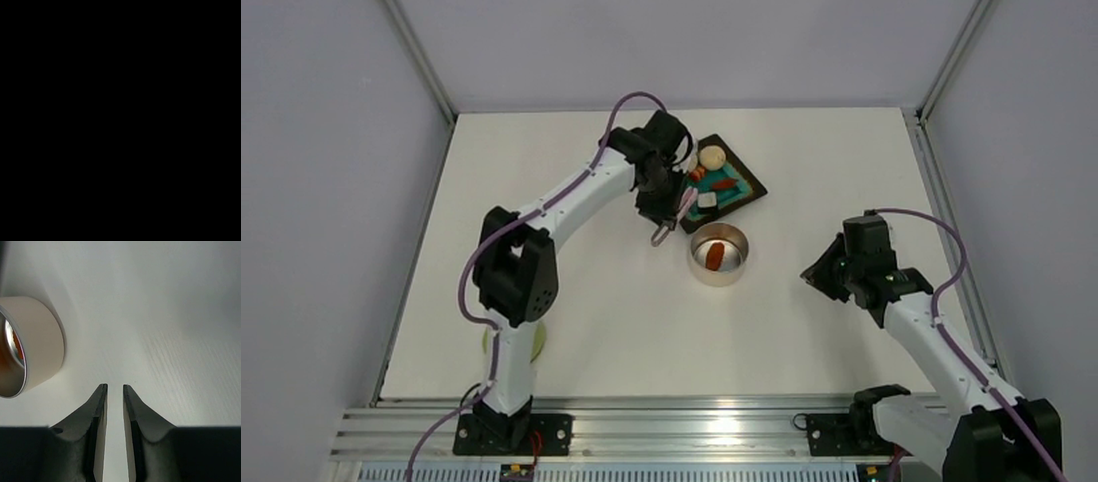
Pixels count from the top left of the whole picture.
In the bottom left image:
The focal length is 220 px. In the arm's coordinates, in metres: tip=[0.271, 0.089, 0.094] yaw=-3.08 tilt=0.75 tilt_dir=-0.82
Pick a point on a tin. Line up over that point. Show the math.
Tin: at (10, 347)
Going straight down, the gripper lands at: (158, 356)
Error right in the image: about -0.220 m
Error up in the image: about -0.016 m, after correcting for the viewing angle (in raw pixels, the point is above the landing spot)
Image right, in the arm's axes = (cos(yaw), sin(yaw)) = (cos(-3.08), sin(-3.08)) = (-0.998, -0.062)
Image up, in the arm's axes = (-sin(yaw), cos(yaw)) = (0.062, -0.998)
Move = error right * image right + error up * image up = -0.220 * (-0.998, -0.062) + (-0.016) * (0.062, -0.998) = (0.219, 0.030) m
Target = tip + move = (0.271, 0.089) + (0.219, 0.030) = (0.490, 0.119) m
Distance to move = sqrt(0.219^2 + 0.030^2) = 0.221 m
Lined up already (within 0.02 m)? 0.221 >= 0.02, so no
